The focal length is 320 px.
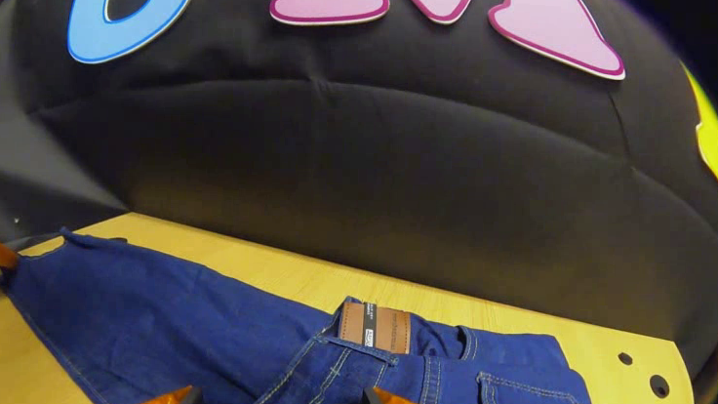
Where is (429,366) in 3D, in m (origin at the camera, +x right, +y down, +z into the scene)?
(0.058, 0.128, 0.193)

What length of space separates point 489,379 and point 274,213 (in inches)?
12.63

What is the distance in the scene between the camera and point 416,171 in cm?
31.1

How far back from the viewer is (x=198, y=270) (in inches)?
11.29

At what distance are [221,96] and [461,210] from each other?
11.58 inches

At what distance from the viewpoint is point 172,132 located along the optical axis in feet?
1.172

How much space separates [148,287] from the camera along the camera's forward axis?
9.93 inches

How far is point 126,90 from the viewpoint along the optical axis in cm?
33.0

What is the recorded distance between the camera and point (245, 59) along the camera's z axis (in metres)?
0.288

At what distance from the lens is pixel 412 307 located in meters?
0.326

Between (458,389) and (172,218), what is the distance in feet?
1.636

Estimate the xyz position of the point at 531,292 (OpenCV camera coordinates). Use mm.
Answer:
(221, 109, 333)

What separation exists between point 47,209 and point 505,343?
0.830m

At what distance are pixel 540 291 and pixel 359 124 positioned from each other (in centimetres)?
30.0

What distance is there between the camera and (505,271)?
33.2 centimetres

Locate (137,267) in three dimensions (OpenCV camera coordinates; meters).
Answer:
(-0.245, 0.075, 0.277)

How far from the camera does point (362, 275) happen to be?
1.254 ft

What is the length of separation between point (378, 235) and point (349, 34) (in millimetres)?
248

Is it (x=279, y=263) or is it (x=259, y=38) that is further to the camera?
(x=279, y=263)

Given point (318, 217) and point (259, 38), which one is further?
point (318, 217)
